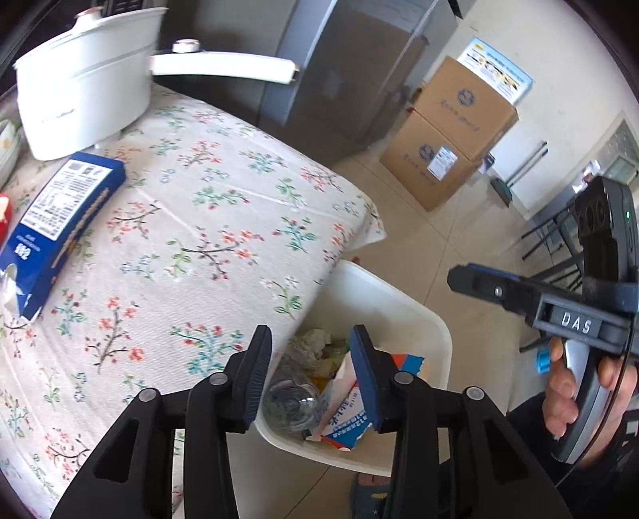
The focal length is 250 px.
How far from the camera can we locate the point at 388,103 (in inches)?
30.74

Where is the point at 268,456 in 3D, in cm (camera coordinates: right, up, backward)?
(-8.5, -36.5, -37.0)

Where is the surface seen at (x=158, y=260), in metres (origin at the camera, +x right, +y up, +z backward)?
(-0.126, 0.008, -0.172)

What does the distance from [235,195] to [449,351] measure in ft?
1.115

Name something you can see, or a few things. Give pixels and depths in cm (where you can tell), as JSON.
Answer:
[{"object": "white pot", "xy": [88, 76]}, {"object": "blue box", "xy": [55, 227]}, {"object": "table", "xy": [224, 223], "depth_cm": 21.2}]

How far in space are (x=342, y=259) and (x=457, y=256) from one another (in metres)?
0.855

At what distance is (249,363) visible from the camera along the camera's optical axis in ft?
0.272

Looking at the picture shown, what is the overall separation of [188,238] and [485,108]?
99.2cm

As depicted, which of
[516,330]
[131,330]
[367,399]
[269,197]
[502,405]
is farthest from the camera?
[516,330]

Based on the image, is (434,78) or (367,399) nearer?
(367,399)

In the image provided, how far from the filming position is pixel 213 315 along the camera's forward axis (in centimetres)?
16.9

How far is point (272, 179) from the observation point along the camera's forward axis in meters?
0.261

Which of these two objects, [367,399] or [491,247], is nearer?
[367,399]

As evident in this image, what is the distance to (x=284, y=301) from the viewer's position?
0.195 m

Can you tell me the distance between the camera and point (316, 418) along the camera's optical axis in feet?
0.726

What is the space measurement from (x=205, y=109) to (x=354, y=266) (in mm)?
330

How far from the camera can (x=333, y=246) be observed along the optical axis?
0.239 metres

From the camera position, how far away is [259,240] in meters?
0.215
